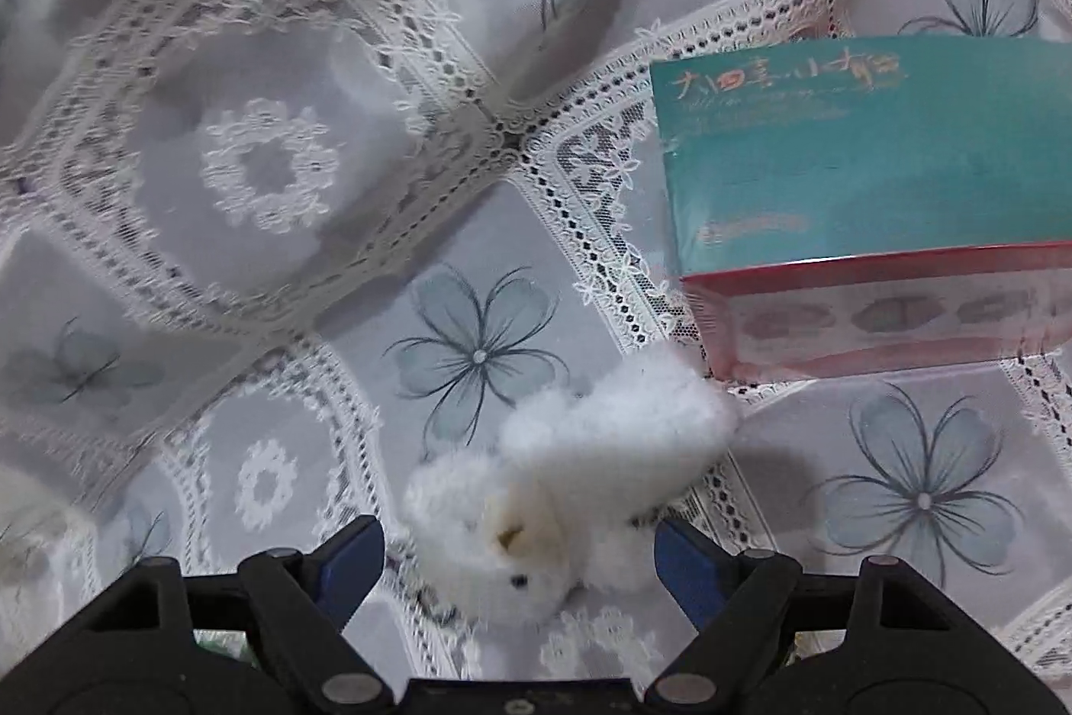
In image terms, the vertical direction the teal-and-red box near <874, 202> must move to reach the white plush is down.
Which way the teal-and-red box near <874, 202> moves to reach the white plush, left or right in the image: left.
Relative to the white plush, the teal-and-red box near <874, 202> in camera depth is closer.
